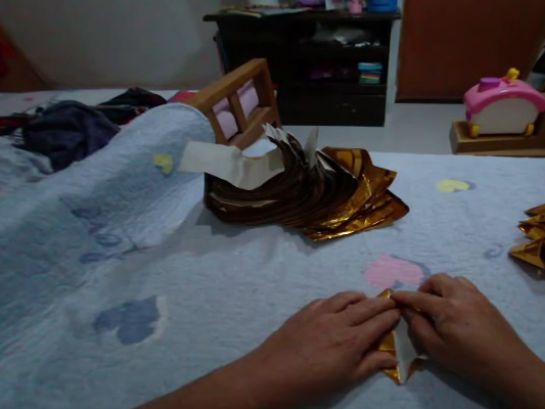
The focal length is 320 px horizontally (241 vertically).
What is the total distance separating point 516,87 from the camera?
84.6 cm

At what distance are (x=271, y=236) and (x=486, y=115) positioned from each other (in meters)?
0.925

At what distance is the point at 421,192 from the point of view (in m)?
0.458

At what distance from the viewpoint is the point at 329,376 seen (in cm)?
22.6

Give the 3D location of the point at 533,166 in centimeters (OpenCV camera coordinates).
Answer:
(44.8, -9.0, 46.3)

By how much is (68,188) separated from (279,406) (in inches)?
15.93

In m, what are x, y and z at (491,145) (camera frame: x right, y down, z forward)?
(0.759, -0.281, 0.972)

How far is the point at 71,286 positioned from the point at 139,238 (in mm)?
119

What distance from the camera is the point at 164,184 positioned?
0.614 m

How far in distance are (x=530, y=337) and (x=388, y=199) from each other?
10.48 inches

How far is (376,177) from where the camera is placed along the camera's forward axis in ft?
1.467

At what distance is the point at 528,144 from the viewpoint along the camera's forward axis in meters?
0.934

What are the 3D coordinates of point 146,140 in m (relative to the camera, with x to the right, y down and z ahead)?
(-0.186, -0.132, 0.579)

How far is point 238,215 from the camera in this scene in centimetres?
44.8

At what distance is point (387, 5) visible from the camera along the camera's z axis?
1.447 metres

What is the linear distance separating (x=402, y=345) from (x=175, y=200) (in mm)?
500

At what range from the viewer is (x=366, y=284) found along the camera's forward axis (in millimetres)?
336

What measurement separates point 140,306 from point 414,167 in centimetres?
47.3
